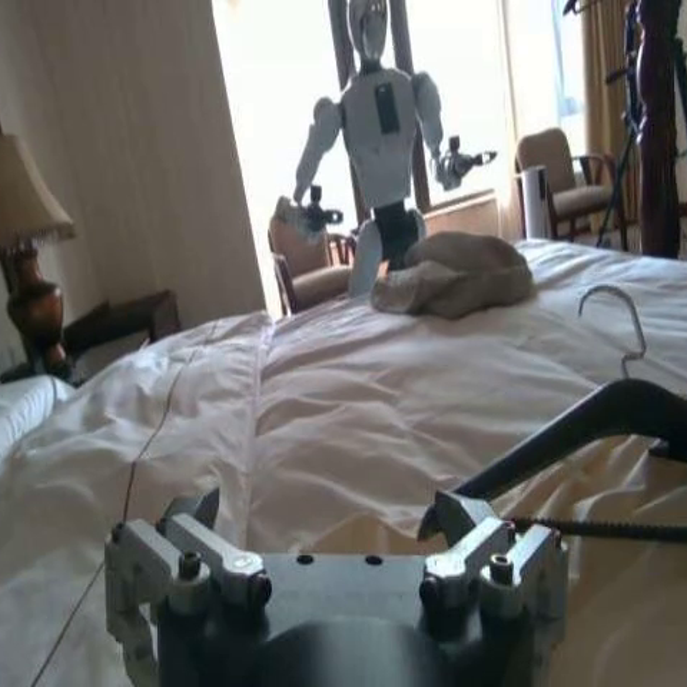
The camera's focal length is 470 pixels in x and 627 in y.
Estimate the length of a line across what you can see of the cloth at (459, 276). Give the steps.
True size ≈ 37.7 cm
Edges: (403, 270), (531, 284)
Apparent size = √((531 - 403)² + (284 - 270)²) = 129 px
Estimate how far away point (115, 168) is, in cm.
323.6
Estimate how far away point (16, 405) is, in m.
1.236
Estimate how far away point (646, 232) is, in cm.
137.6
